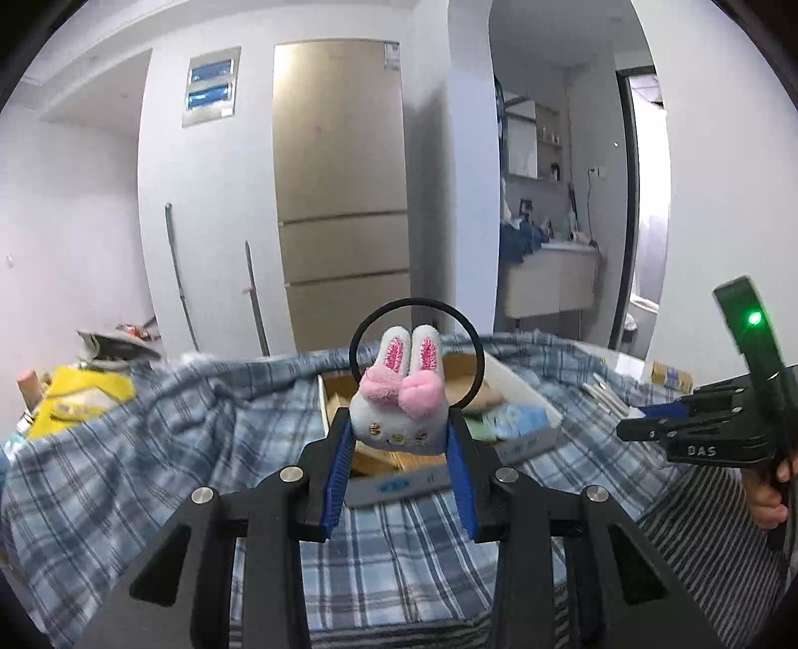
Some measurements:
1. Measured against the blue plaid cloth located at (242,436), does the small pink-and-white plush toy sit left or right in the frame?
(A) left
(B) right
B
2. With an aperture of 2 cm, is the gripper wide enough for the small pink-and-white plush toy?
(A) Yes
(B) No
B
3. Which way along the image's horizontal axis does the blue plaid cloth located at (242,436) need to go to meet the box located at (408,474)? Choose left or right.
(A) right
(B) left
A
